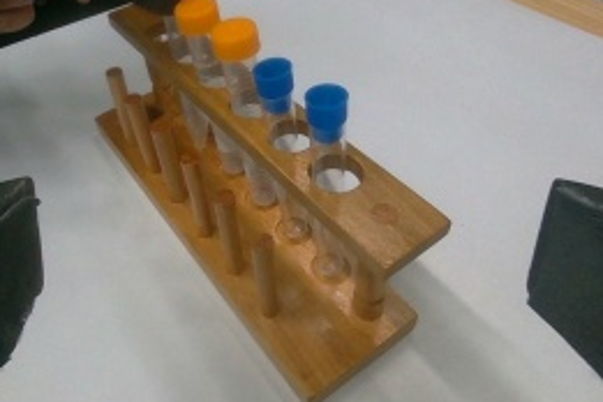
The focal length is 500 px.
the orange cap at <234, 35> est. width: 0.8 inches
